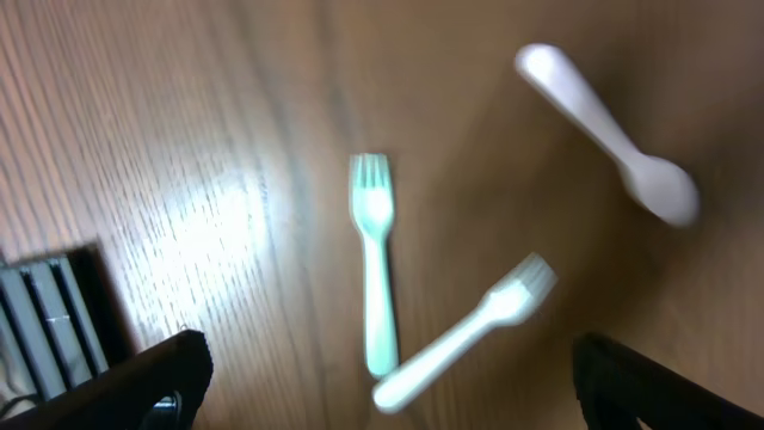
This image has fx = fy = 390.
**Question:** Can you see if the white spoon at pixel [659, 184] is left of the fingertips? Return a boolean.
**Answer:** false

**Question:** How far should I advance the hand so its fingertips are level with the white spoon at pixel [659, 184] (cm)? Round it. Leave out the unit.
**Answer:** 18

